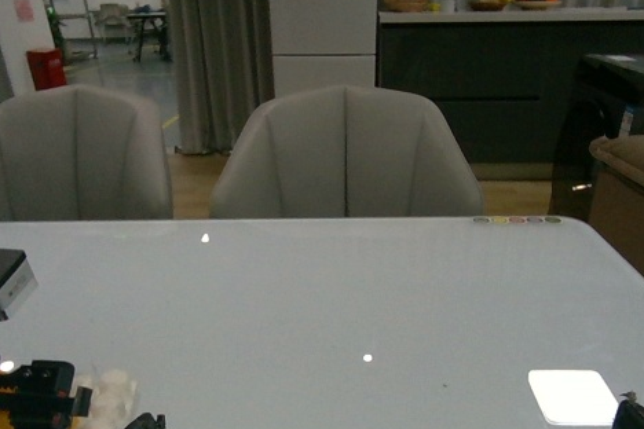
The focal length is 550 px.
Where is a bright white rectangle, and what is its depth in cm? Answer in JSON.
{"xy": [571, 396], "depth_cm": 50.7}
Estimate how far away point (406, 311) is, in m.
0.644
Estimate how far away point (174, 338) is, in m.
0.596
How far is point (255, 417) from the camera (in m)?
0.486
